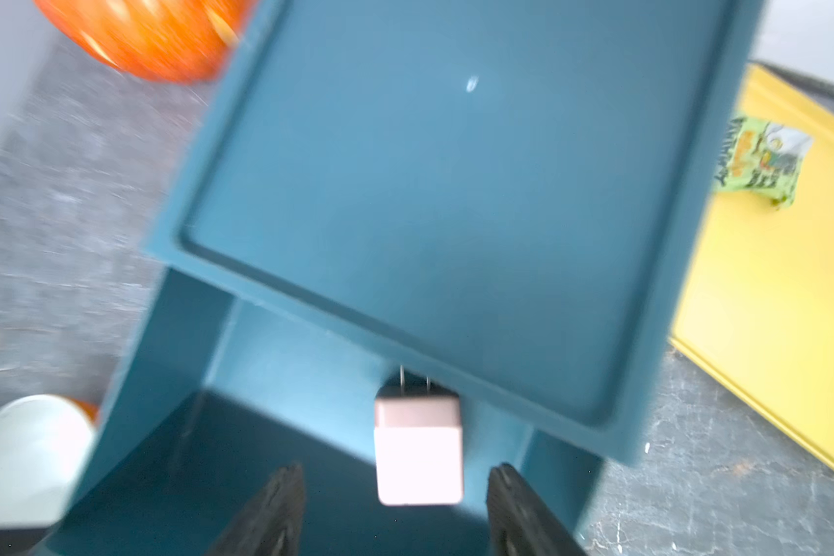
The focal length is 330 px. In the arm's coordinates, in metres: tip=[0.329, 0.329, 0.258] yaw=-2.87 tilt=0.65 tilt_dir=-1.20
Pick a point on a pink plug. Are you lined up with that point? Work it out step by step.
Pink plug: pixel (418, 459)
Spot straight below the gripper: (405, 438)
Offset right in the image ≈ 0.006 m
Offset up in the image ≈ -0.009 m
Image right, in the arm's axes = (cos(yaw), sin(yaw)) = (cos(-2.87), sin(-2.87)) = (-0.963, -0.268)
Image up, in the arm's axes = (-sin(yaw), cos(yaw)) = (0.268, -0.963)
Move = offset right × image right + offset up × image up = 0.006 × (-0.963, -0.268) + (-0.009) × (0.268, -0.963) = (-0.008, 0.007) m
Goal = tip + move = (0.329, 0.329) + (-0.008, 0.007) = (0.321, 0.336) m
Distance to move = √((-0.008)² + 0.007²) = 0.011 m
Lined up (within 0.02 m)? 0.011 < 0.02, so yes
